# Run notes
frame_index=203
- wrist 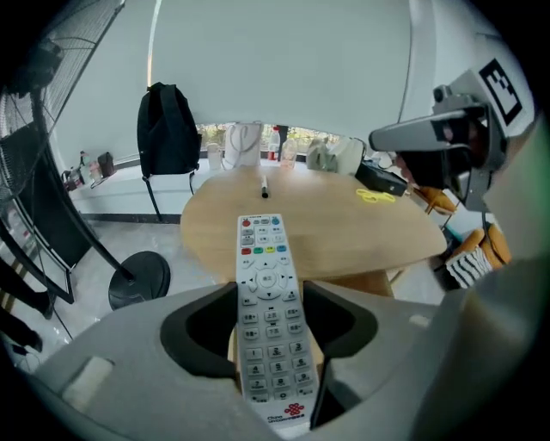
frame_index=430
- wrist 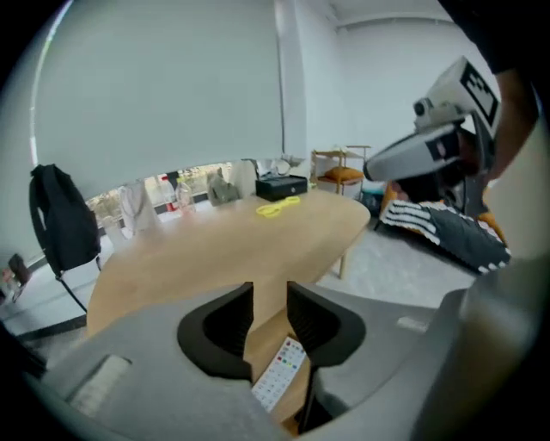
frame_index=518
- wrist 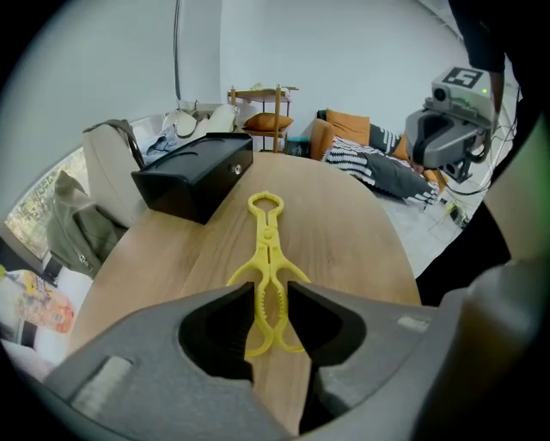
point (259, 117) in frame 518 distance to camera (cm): 74.6
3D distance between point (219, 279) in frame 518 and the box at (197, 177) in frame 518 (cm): 13.4
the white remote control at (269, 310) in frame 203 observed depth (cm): 8.5
